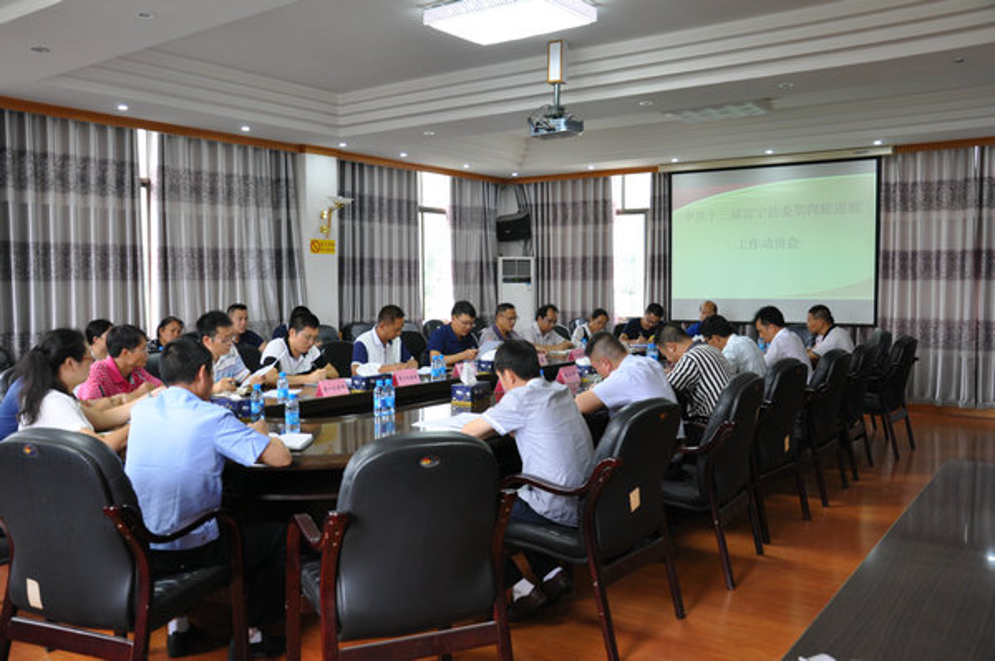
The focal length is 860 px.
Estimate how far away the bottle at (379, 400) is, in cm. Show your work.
Opposite edges: (378, 378), (378, 417)
Actual size ≈ 20.5 cm
Apparent size = 417 − 378 = 39 px
Depth = focal length × actual size / apparent size = 860 × 20.5 / 39 = 452.1 cm
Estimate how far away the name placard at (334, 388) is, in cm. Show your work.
Opposite edges: (316, 390), (348, 387)
Actual size ≈ 21.4 cm
Apparent size = √((348 − 316)² + (390 − 387)²) = 32 px
Depth = focal length × actual size / apparent size = 860 × 21.4 / 32 = 575.1 cm
